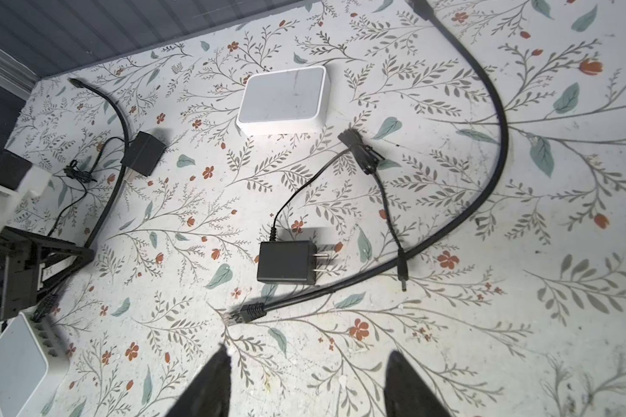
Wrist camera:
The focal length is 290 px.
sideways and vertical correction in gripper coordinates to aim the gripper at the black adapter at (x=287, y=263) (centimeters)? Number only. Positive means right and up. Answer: [-1.6, -7.1]
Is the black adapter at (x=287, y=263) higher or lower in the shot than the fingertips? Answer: higher
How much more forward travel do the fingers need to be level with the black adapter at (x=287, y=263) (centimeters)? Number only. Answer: 14.1
